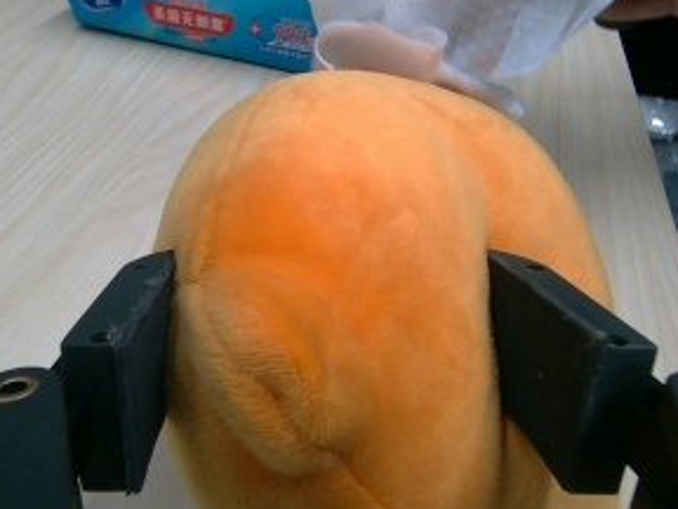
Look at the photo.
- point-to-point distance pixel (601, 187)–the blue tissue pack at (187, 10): 25.2 centimeters
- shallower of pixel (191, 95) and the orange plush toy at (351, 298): The orange plush toy at (351, 298)
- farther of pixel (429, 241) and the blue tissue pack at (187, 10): The blue tissue pack at (187, 10)
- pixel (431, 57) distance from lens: 13.6 centimeters
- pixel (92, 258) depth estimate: 20.3 centimeters
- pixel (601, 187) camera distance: 27.2 centimeters
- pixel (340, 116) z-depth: 9.3 centimeters
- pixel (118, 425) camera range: 6.6 centimeters
